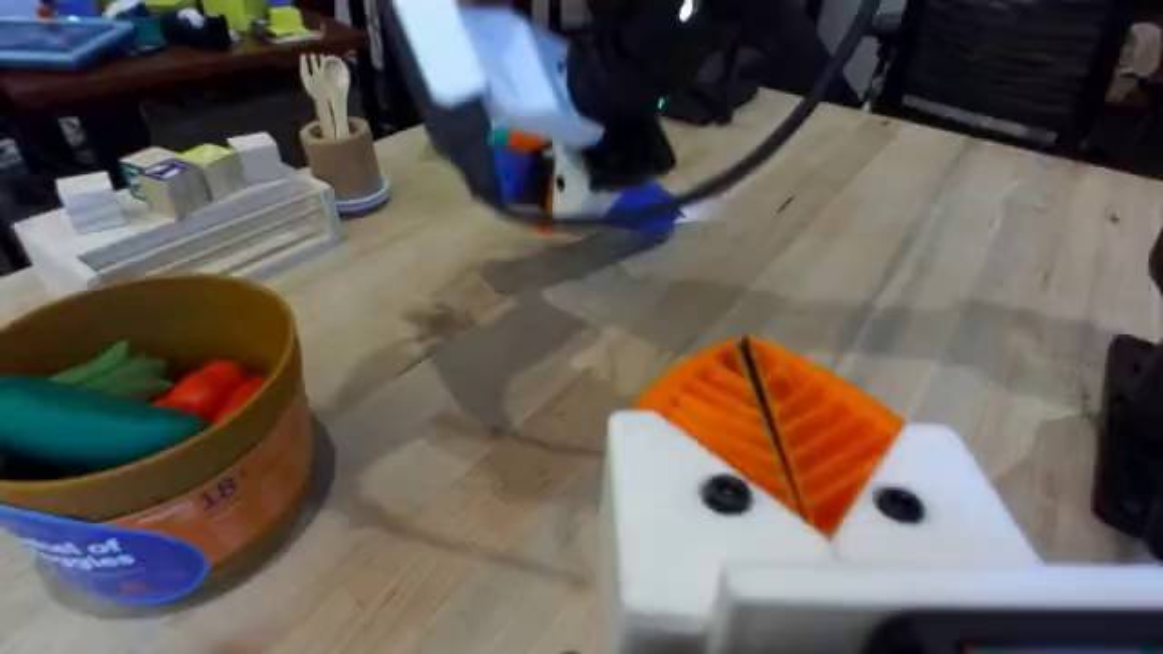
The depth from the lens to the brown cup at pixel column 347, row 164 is fifty-seven centimetres.
